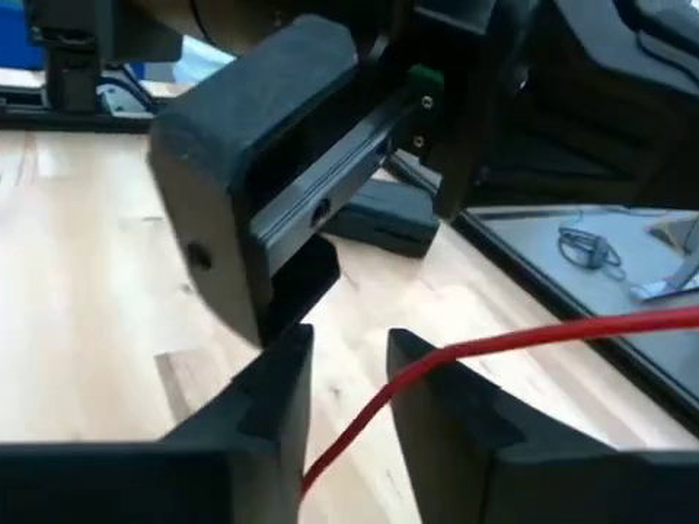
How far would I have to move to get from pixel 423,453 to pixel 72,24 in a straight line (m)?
0.500
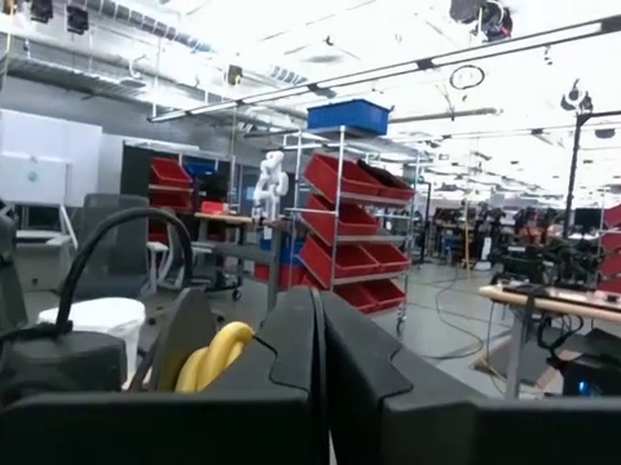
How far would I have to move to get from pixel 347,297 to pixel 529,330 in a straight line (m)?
1.351
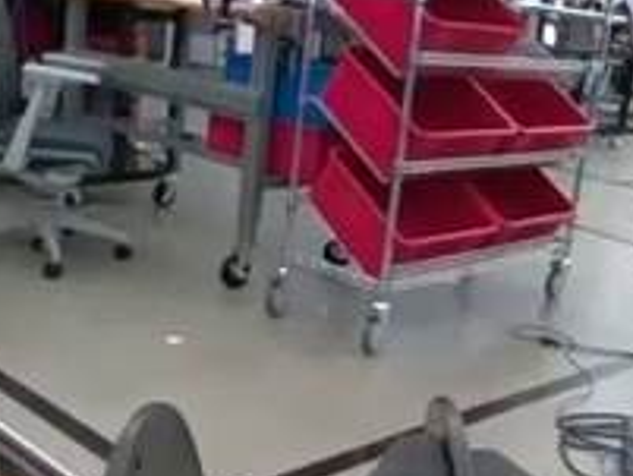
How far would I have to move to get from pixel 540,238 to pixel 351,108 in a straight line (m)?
0.916
